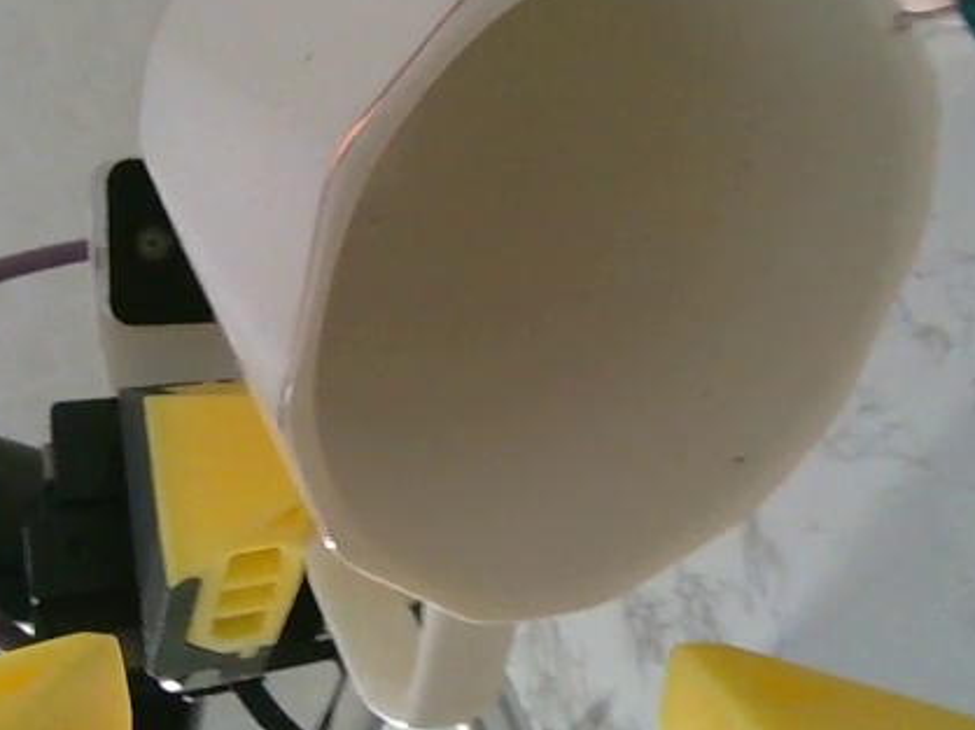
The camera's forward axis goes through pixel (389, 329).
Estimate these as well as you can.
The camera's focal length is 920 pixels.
<question>Report the 3D vector pointing from the gripper's fingertips to the white mug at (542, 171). Axes: x right, y up, z backward. Units: cm.</question>
<answer>(2.3, 6.0, -4.9)</answer>
